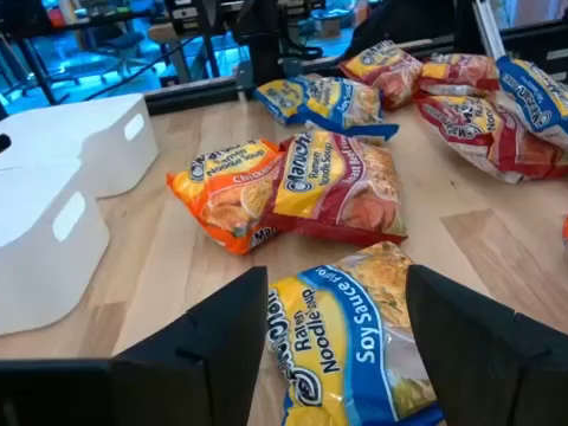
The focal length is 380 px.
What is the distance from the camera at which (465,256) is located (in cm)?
28.6

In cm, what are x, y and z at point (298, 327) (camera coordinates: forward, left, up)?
(22.1, -0.9, -6.6)

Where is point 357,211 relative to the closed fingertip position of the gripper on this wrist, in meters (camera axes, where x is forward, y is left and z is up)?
(0.202, -0.046, 0.021)

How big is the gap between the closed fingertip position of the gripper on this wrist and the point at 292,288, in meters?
0.148

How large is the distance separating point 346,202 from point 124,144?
29.1cm

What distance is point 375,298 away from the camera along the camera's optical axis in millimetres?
223

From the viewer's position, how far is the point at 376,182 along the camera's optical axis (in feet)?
1.072

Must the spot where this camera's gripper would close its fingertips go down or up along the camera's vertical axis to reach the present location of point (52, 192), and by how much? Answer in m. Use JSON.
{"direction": "up", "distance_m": 0.037}

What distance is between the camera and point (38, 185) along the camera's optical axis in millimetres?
375

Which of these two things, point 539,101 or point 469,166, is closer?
point 539,101

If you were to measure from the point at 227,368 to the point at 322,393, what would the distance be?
13.4 centimetres

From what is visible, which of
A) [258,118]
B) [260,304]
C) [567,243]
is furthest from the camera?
[258,118]

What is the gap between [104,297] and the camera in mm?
324

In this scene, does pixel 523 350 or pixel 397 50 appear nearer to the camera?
pixel 523 350

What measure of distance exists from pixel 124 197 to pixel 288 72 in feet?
1.202

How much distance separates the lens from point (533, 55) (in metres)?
0.689

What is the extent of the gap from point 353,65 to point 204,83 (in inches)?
12.63

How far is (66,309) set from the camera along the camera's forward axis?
314mm

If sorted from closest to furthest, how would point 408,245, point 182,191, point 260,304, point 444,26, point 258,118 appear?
1. point 260,304
2. point 408,245
3. point 182,191
4. point 258,118
5. point 444,26

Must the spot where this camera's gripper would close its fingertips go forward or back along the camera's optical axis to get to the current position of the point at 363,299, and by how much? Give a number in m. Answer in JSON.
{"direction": "forward", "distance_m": 0.116}

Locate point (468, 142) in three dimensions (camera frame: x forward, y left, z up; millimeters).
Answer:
(344, -169, 65)

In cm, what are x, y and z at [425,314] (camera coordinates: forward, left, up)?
(8.9, -3.4, -2.4)

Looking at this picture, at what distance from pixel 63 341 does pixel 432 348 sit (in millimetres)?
293

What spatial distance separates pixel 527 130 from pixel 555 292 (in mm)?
169

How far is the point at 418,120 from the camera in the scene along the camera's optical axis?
49.7 cm

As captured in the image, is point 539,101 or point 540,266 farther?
point 539,101

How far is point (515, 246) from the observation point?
0.284m
